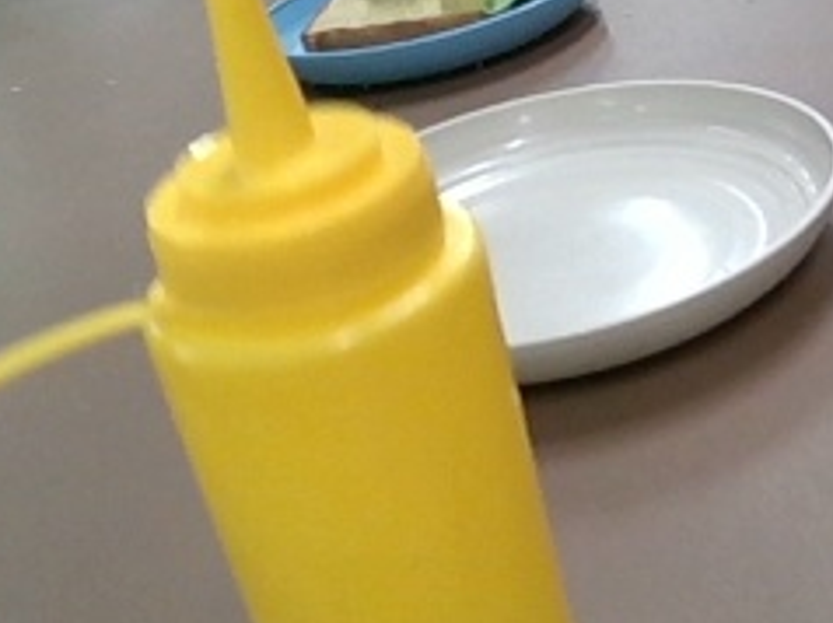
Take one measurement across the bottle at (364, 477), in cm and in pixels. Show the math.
Actual span ≈ 4.4 cm
Edges: (211, 514), (527, 438)
Apparent span = √((527 - 211)² + (514 - 438)²) = 325 px
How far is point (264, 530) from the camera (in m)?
0.179
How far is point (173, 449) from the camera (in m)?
0.410
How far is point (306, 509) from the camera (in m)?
0.175
